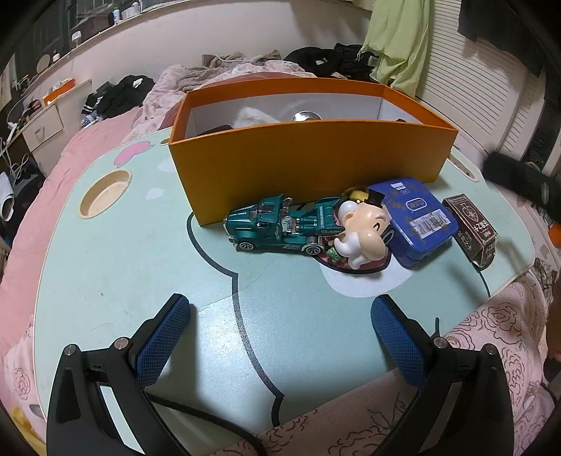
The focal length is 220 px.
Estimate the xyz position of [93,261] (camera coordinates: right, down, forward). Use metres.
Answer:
(-0.152, 0.020, 0.127)

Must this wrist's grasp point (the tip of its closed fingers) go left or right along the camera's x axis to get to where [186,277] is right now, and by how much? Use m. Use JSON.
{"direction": "left", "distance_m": 0.057}

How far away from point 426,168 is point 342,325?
0.168 metres

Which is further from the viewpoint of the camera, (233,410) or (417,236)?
(417,236)

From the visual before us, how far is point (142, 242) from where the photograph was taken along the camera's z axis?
0.457 ft

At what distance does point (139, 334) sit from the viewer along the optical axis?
0.069 meters

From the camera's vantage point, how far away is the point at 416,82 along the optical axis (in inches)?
25.94

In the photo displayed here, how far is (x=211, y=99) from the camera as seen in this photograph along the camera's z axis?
179mm

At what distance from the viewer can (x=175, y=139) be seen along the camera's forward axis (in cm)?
10.5

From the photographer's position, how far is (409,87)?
687mm

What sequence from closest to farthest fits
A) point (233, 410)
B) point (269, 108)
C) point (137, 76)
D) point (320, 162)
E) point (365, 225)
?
point (233, 410) → point (365, 225) → point (320, 162) → point (269, 108) → point (137, 76)

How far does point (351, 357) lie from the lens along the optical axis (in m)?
0.095

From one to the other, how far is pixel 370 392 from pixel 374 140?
15.3cm

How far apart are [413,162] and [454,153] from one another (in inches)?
7.67

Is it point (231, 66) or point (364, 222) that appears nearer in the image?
point (364, 222)

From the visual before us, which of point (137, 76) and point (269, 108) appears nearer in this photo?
point (269, 108)

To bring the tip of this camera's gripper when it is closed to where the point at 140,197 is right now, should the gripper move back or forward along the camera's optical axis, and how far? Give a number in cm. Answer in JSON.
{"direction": "forward", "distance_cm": 3.9}

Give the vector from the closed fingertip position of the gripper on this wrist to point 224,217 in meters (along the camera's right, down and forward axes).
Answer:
(-0.037, -0.048, 0.017)

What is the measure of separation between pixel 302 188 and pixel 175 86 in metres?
1.050

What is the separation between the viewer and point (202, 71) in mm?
767

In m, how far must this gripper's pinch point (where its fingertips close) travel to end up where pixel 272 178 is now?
0.071

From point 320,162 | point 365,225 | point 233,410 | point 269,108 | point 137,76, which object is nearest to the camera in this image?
point 233,410

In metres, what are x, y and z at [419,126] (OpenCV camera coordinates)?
(0.109, -0.085, 0.125)

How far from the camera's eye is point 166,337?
0.263 feet

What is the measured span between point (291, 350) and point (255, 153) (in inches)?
4.21

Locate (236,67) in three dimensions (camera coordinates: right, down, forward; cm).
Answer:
(-11.8, -47.7, 46.6)

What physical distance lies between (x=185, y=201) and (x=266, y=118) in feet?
0.377
